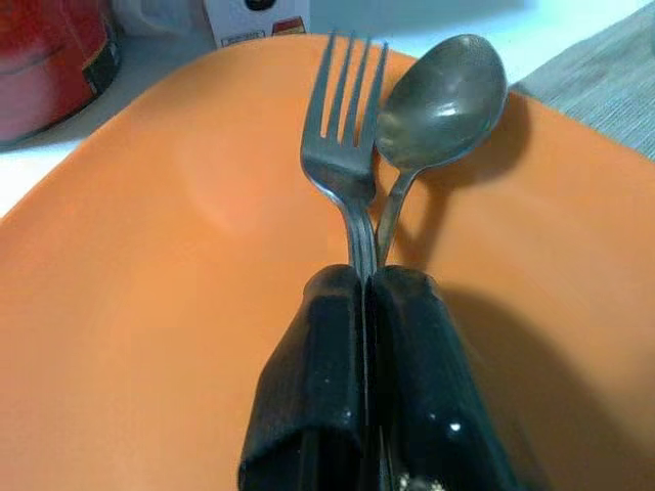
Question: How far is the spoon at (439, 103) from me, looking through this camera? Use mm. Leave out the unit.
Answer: 137

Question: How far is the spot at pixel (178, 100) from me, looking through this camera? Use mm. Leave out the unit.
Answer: 146

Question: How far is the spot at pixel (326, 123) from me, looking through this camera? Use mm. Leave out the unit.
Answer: 137

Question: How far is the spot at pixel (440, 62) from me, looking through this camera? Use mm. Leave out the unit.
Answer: 140

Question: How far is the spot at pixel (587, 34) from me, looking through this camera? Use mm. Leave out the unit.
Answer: 183

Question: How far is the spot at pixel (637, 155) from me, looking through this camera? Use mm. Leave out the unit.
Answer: 126

